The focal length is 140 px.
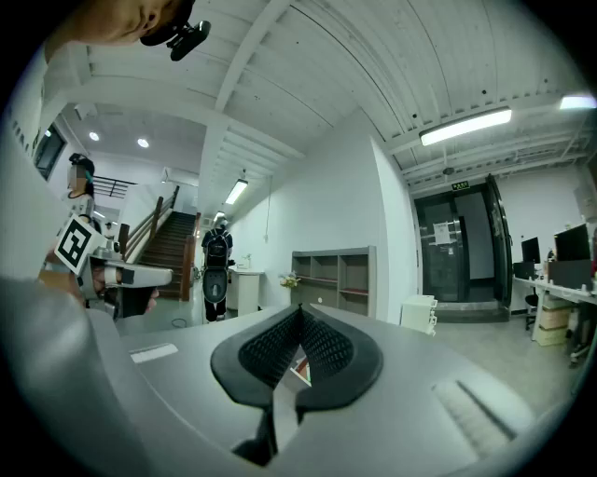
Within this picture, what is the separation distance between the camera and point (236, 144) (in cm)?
182.0

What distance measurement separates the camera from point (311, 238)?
151.6cm

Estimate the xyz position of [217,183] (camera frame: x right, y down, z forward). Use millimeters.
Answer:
(-1914, -1191, 2893)

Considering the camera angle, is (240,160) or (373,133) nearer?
(373,133)

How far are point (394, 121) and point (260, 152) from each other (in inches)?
77.53

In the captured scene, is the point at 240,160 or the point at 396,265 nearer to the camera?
the point at 396,265

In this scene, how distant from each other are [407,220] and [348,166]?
1.042 metres

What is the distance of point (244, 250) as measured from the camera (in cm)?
315.2

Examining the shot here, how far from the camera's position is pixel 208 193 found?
314.9 centimetres

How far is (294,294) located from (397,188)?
173.3 centimetres

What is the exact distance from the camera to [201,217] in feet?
14.730

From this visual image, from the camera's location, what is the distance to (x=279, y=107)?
1.270 meters

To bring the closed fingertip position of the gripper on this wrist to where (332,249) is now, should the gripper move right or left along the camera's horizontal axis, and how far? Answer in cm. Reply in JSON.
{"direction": "right", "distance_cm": 30.7}

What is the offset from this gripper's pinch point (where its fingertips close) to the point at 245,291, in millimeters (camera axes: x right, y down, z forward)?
(-712, 695, 1616)

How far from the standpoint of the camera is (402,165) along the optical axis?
198.0 cm

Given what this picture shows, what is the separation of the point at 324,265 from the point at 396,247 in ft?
2.181

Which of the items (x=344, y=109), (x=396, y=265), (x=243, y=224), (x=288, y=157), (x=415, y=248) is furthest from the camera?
(x=243, y=224)

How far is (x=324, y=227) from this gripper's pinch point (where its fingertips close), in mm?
1310

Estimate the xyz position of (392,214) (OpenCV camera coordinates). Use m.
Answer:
(0.782, -0.172, 1.059)

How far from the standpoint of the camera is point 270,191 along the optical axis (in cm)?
252.5

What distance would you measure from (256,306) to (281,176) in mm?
2075

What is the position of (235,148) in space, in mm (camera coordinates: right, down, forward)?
(-1016, -1365, 1895)

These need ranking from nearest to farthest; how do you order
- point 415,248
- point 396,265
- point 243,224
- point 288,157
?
1. point 396,265
2. point 415,248
3. point 288,157
4. point 243,224

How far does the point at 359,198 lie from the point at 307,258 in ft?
2.586

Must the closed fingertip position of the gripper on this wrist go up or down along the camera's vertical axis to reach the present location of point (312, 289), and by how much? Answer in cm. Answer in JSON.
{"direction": "down", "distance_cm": 50.3}

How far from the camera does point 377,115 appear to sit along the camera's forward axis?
1.236 m
